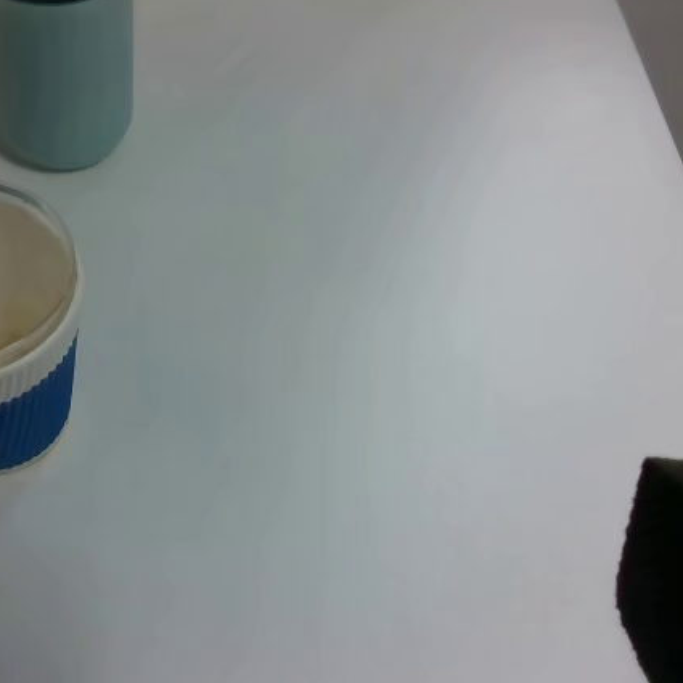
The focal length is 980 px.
fingertip approach distance the teal tumbler:
30.0cm
the teal tumbler left/right of gripper:
left
EE vertical move in image to aim at the teal tumbler:
up
